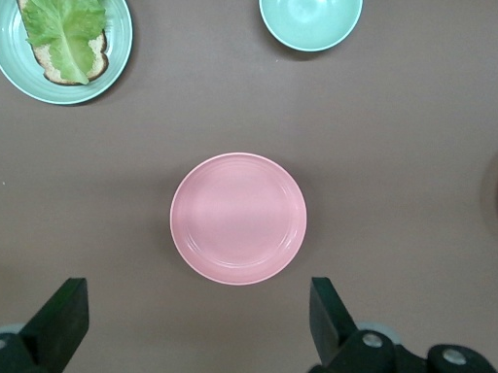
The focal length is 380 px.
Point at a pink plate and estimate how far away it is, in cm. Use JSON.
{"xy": [238, 213], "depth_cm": 56.7}
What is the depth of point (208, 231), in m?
0.57
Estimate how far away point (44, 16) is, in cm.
50.8
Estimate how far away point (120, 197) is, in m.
0.57
